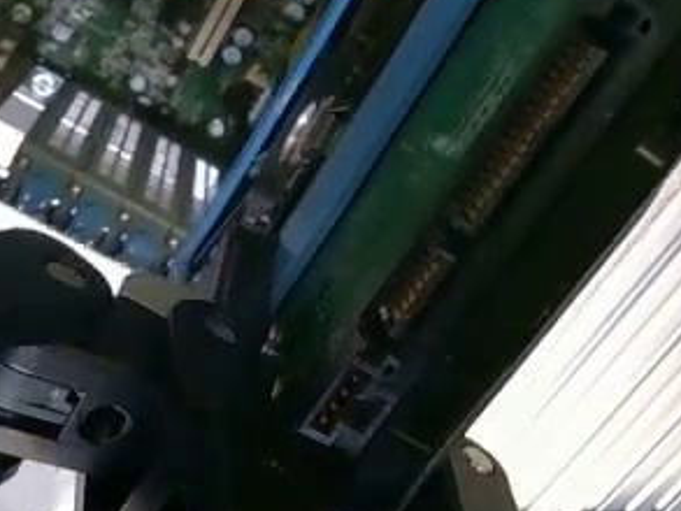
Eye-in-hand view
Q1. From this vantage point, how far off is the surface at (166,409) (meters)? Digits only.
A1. 0.099

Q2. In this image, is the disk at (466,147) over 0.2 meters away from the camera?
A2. No.

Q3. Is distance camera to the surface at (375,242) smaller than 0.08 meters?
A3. No.

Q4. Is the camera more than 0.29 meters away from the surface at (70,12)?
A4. Yes.

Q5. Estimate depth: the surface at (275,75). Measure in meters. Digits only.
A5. 0.428

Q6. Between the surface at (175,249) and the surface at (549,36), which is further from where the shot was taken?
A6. surface at (175,249)

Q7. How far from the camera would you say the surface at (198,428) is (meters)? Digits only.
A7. 0.090

